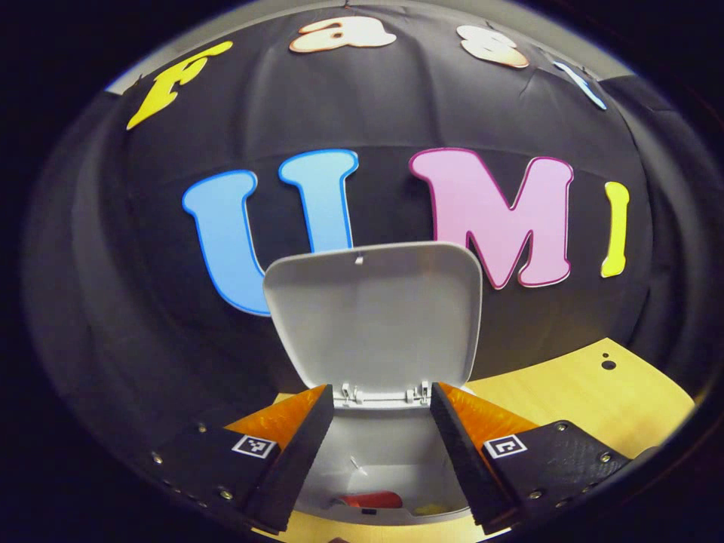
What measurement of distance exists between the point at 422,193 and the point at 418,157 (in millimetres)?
70

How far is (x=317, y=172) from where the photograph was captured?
0.359m

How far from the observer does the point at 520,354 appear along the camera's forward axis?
0.488 meters

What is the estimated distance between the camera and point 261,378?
0.509 metres

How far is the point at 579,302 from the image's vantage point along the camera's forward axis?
0.425 metres

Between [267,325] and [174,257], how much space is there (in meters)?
0.263

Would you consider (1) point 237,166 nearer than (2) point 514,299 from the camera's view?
Yes

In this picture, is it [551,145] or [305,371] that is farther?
[551,145]

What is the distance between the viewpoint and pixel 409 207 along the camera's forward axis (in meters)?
0.377

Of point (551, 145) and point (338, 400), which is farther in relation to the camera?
point (551, 145)

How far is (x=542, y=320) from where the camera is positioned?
1.458 ft

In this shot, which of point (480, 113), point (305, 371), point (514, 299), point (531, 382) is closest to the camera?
point (305, 371)

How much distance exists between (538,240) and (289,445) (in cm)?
50.3

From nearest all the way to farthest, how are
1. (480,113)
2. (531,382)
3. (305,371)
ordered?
(305,371)
(480,113)
(531,382)

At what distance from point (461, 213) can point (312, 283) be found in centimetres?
29.7

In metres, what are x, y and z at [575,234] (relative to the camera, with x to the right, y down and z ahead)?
(0.458, -0.095, 0.367)

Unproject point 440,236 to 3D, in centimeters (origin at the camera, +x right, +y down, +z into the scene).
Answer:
(13.2, -6.8, 38.8)

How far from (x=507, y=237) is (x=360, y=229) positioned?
0.880 feet

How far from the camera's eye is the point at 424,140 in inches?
13.35

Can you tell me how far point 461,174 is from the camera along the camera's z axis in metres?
0.350

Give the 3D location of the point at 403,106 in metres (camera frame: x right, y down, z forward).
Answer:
(0.064, -0.325, 0.322)

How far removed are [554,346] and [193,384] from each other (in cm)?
102.6

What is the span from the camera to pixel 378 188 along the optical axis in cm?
36.9
